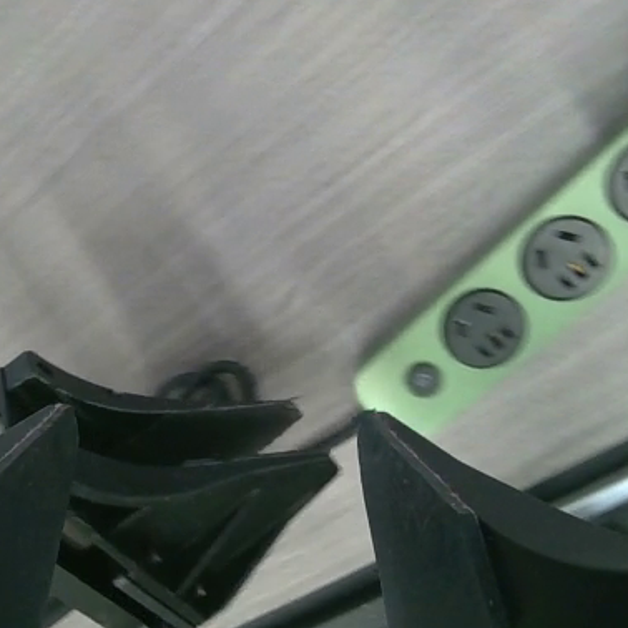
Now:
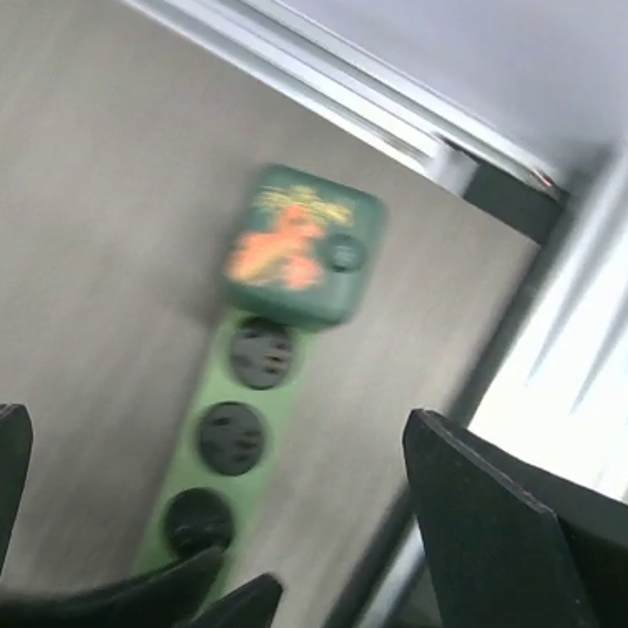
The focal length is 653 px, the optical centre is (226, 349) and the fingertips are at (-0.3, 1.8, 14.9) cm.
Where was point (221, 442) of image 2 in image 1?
[553, 257]
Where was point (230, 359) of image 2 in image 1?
[614, 173]
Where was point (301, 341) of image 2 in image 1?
out of view
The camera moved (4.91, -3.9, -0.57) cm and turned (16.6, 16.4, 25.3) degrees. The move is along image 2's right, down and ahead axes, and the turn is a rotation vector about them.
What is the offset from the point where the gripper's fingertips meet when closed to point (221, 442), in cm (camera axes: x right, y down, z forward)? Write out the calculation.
In image 1: (553, 257)
Lens distortion: small
Corrected for the turn = (553, 257) rotated by (-16.6, -16.4, -25.3) degrees = (321, 363)
Parallax in x = 321 - 221 = 100 px
Pixels from centre = 321 - 226 = 95 px
Depth = (focal length · move right - pixels from centre · move ahead) / parallax = (653 · 4.91 - 95 · (-0.57)) / 100 = (3206.23 - (-54.15)) / 100 = 3260.38 / 100 = 32.6 cm
Right of the camera = (x - centre x) · depth / focal length = (221 - 226) · 32.6 / 653 = -0.2 cm
Down from the camera = (y - centre y) · depth / focal length = (442 - 349) · 32.6 / 653 = 4.6 cm
Offset = (right, down, depth) - fingertips = (-0.2, 4.6, 32.6) - (-0.3, 1.8, 14.9) = (0.1, 2.8, 17.7) cm
Is that point where the fingertips would close? no
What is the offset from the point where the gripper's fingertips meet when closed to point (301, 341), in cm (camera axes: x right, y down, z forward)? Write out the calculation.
In image 1: out of view, so can't triangulate
Depth by eye ≈ 32.0 cm
Right of the camera = (x - centre x) · depth / focal length = (301 - 226) · 32.0 / 653 = 3.7 cm
Down from the camera = (y - centre y) · depth / focal length = (341 - 349) · 32.0 / 653 = -0.4 cm
Offset = (right, down, depth) - fingertips = (3.7, -0.4, 32.0) - (-0.3, 1.8, 14.9) = (4.0, -2.2, 17.1) cm
Is that point where the fingertips would close? no
